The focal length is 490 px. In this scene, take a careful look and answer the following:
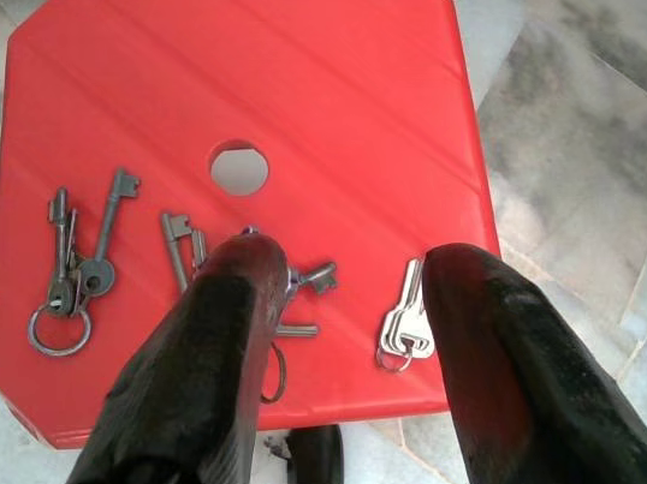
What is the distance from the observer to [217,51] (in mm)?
273

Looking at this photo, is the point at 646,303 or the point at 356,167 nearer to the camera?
the point at 356,167

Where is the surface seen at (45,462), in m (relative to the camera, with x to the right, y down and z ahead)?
(-0.355, 0.282, 0.633)

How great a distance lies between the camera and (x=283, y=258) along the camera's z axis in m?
0.098

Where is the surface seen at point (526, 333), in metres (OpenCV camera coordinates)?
(0.026, 0.012, 0.064)

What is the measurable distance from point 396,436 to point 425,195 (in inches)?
18.28

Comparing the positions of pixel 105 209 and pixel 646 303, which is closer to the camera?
pixel 105 209

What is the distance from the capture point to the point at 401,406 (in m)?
0.233

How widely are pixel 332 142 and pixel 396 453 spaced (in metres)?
0.494

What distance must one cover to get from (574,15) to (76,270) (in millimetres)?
834

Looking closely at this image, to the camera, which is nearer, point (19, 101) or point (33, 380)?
point (33, 380)

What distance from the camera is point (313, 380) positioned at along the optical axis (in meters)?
0.235

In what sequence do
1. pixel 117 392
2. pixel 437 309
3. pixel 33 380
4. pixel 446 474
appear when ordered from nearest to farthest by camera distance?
pixel 117 392 < pixel 437 309 < pixel 33 380 < pixel 446 474

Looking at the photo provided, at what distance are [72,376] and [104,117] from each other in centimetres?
13.6

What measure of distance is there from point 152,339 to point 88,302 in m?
0.196

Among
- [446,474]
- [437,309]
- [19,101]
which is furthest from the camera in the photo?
[446,474]

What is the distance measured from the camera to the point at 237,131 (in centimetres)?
26.3

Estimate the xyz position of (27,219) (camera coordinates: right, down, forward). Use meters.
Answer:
(-0.153, -0.012, 0.252)

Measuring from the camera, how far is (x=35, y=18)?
27.7 centimetres

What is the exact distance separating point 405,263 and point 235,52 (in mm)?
152

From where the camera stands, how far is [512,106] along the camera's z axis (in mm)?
734

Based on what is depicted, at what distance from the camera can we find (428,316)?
102 mm

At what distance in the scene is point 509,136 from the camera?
72.4 cm
